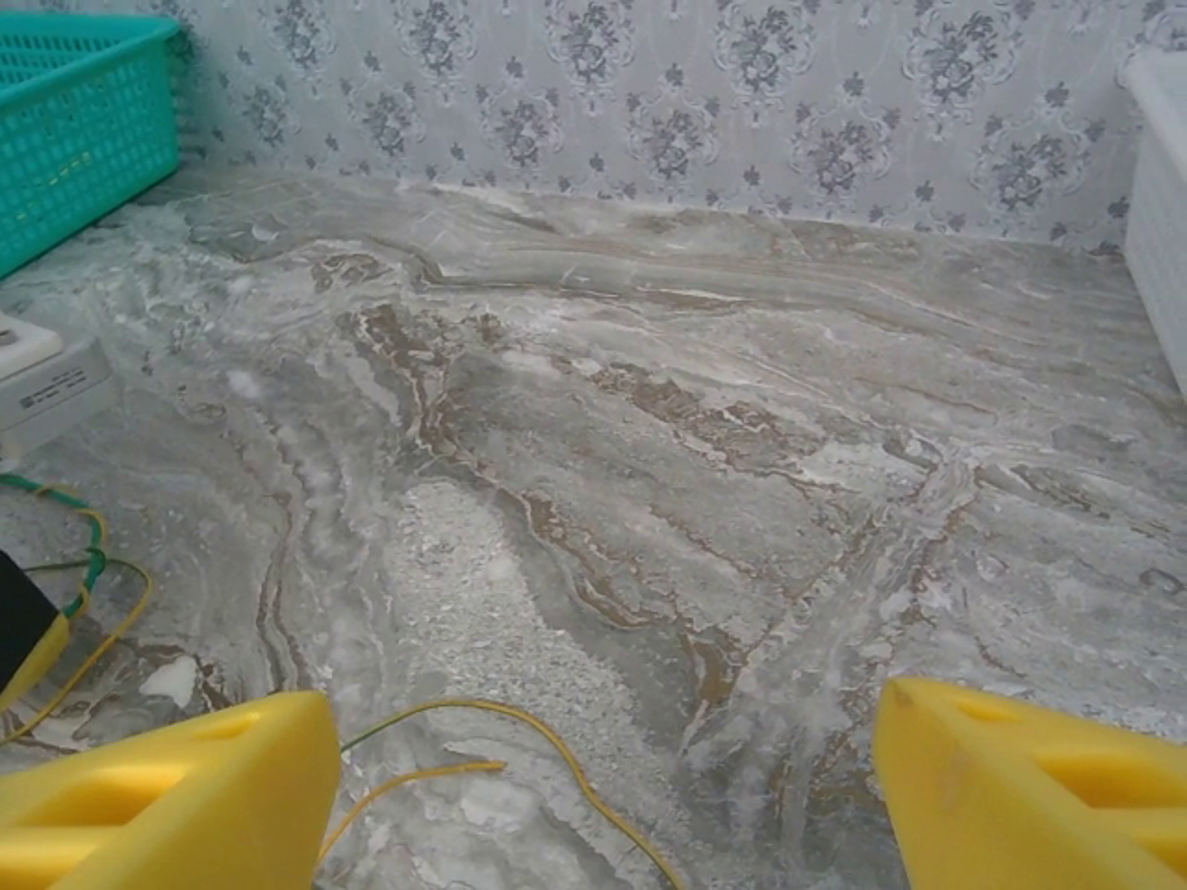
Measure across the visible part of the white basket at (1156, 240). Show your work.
Physical size ~ 14.9 cm
Opposite edges: (1155, 54), (1155, 327)
Apparent size = 327 - 54 = 273 px
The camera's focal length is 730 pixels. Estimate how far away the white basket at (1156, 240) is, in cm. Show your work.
Distance = focal length * physical size / apparent size = 730 * 14.9 / 273 = 39.8 cm
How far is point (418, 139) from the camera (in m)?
0.573
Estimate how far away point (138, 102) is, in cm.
53.7
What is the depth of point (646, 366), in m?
0.386
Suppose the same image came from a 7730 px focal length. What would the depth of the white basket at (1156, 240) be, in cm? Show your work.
Distance = focal length * physical size / apparent size = 7730 * 14.9 / 273 = 421.9 cm
